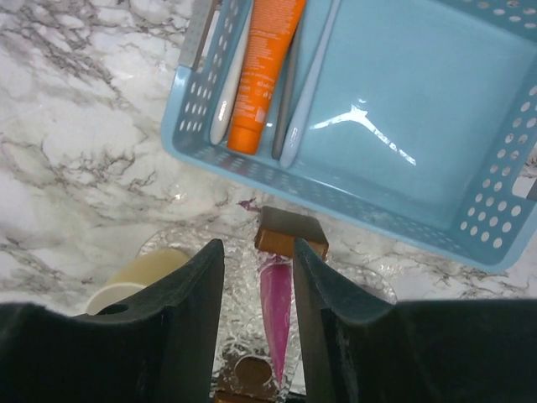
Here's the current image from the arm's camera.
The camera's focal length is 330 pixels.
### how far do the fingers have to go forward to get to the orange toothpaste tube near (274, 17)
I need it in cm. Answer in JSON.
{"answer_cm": 22.3}

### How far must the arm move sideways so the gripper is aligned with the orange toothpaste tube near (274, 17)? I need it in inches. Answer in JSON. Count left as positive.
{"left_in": -0.4}

